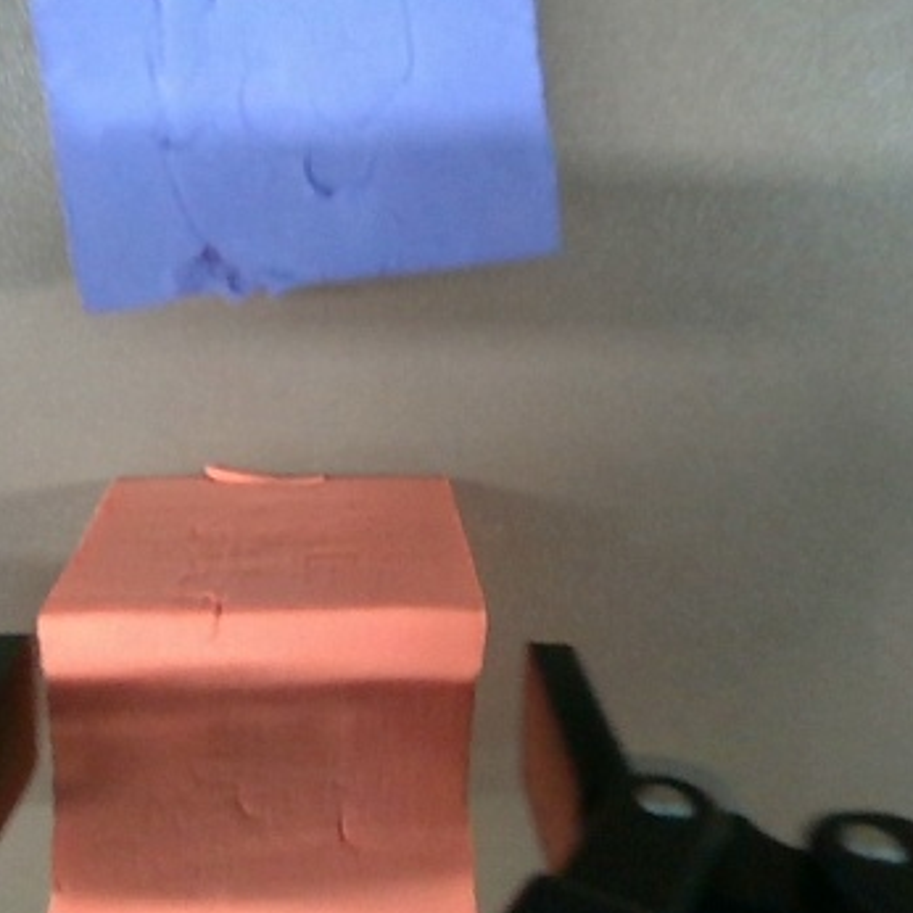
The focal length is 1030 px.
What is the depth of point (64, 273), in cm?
18.6
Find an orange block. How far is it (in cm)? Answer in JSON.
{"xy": [262, 597], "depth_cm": 14.2}
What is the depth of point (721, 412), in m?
0.195
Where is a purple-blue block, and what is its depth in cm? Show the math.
Location: (283, 30)
Edges: (40, 73), (534, 9)
Span in the image = √((534 − 40)² + (73 − 9)²) = 498 px
Actual span ≈ 6.0 cm
Depth = focal length × actual span / span in the image = 1030 × 6.0 / 498 = 12.4 cm
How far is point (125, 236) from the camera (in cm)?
12.7
